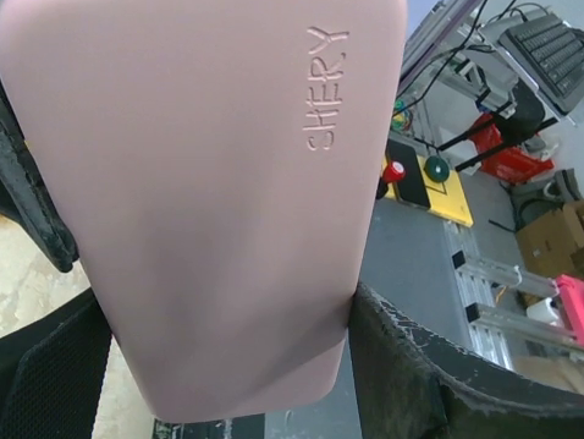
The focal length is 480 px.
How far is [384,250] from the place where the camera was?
0.861 m

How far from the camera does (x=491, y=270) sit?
38.41 inches

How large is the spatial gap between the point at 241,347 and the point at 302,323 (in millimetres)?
20

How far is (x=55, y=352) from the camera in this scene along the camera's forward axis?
0.312 ft

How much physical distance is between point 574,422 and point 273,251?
0.076 metres

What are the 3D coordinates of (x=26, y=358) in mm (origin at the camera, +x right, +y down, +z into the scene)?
(-48, 25, 82)

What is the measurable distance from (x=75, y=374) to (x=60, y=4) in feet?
0.256

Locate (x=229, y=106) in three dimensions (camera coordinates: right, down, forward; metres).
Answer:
(-0.011, -0.020, 0.086)

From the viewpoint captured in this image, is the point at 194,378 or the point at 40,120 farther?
the point at 194,378

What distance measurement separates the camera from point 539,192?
298.0 centimetres

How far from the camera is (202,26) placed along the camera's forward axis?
7.4cm

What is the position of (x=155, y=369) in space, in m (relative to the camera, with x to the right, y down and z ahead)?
(-0.041, 0.045, 0.140)

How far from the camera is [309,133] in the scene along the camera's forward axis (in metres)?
0.093

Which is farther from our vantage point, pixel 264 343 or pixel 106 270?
pixel 264 343

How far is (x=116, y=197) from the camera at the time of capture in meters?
0.094

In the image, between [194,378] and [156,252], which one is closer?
[156,252]

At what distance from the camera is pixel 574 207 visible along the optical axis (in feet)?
8.619

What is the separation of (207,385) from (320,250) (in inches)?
2.53

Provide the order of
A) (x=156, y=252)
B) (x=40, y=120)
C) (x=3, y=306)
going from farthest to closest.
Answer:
(x=3, y=306) → (x=156, y=252) → (x=40, y=120)

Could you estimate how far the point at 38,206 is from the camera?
9.2cm

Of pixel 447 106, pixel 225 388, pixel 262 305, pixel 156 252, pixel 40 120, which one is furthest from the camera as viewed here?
pixel 447 106

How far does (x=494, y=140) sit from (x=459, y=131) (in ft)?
0.968

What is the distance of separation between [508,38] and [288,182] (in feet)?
2.382
